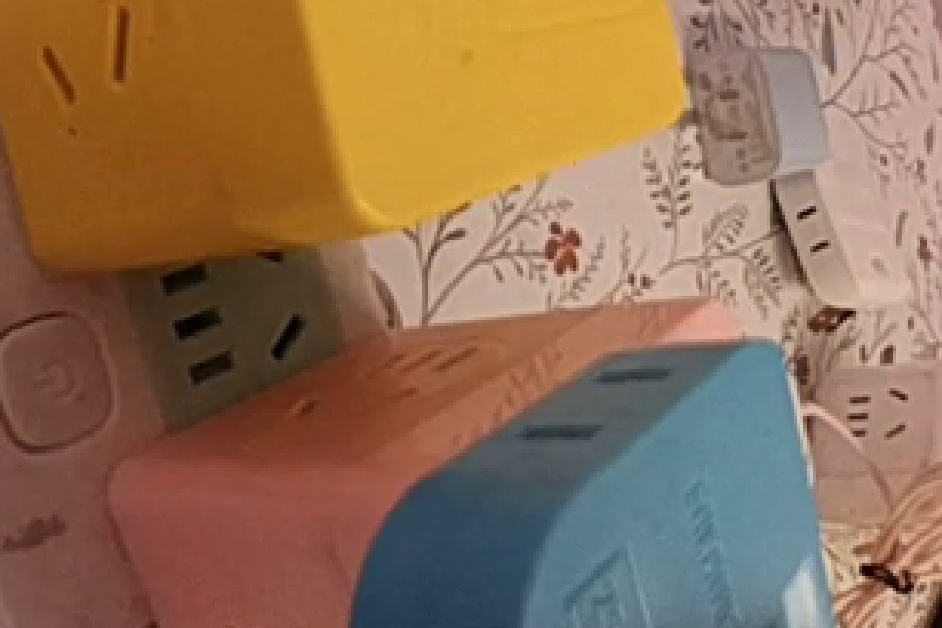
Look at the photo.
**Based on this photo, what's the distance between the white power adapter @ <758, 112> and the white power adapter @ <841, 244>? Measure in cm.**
6.4 cm.

